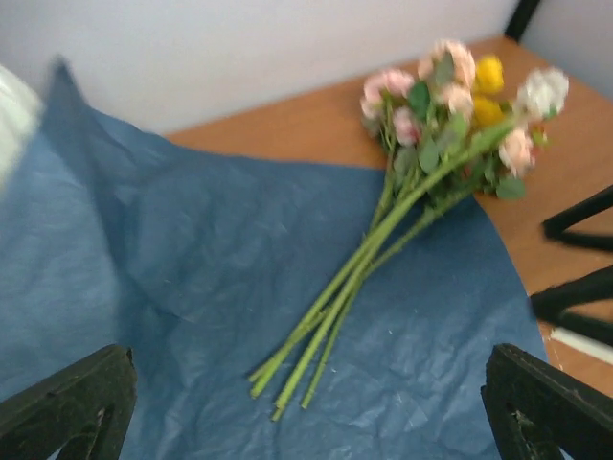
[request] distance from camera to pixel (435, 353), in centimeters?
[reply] 36.6 cm.
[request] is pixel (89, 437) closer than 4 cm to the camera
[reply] No.
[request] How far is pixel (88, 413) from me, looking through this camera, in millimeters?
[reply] 76 mm.
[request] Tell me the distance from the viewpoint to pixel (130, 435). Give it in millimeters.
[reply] 314 mm.
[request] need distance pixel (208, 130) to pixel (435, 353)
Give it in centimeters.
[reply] 42.1 cm.
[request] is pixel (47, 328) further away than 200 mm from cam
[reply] Yes.
